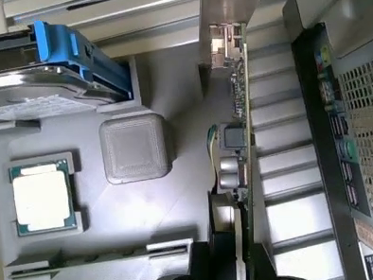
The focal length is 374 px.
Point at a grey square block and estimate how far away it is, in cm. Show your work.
Location: (133, 149)
Edge pixels: (132, 116), (141, 180)
Span in the image = √((141 - 132)² + (180 - 116)²) = 65 px
Real span ≈ 2.8 cm
Distance from the camera = focal length · real span / span in the image = 374 · 2.8 / 65 = 16.1 cm
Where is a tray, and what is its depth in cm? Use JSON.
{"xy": [171, 206], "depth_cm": 30.0}
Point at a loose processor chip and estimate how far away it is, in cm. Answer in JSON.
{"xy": [41, 197], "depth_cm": 28.8}
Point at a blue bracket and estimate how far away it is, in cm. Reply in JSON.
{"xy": [58, 46], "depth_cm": 15.6}
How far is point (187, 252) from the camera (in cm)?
27.9
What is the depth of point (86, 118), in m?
0.304
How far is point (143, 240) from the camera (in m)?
0.299
